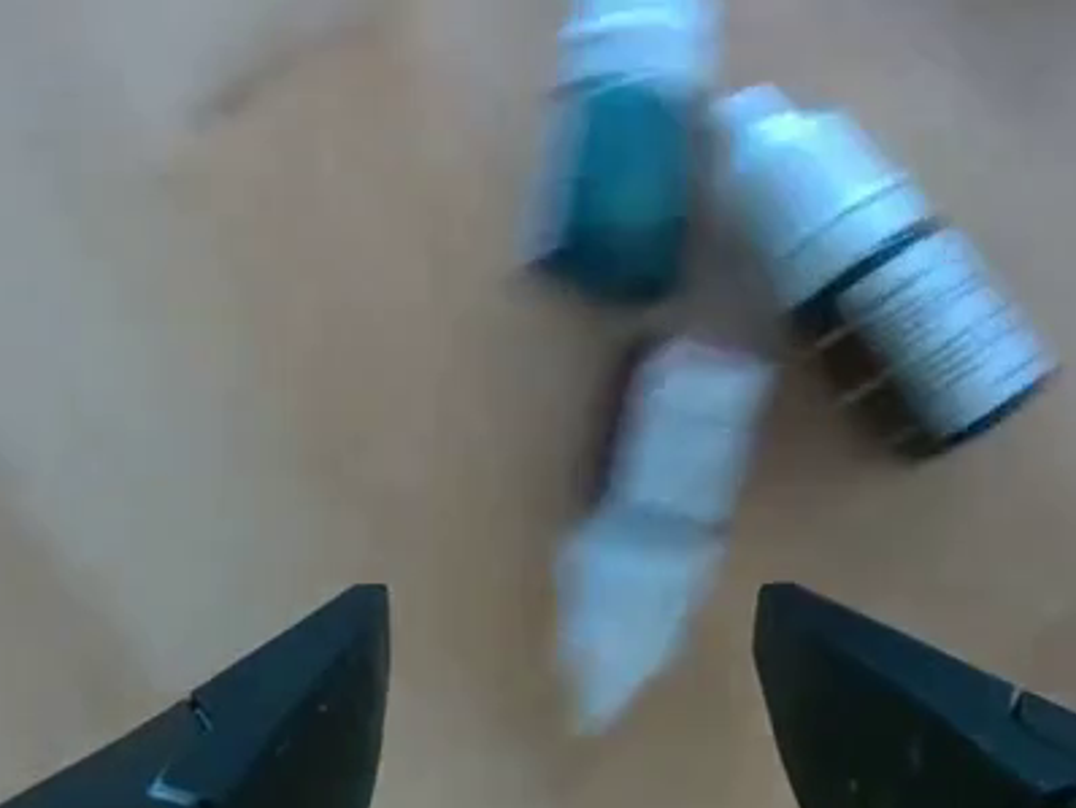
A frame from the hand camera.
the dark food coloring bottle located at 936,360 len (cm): 4.9
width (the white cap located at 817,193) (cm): 1.8
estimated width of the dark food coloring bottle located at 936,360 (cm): 1.9
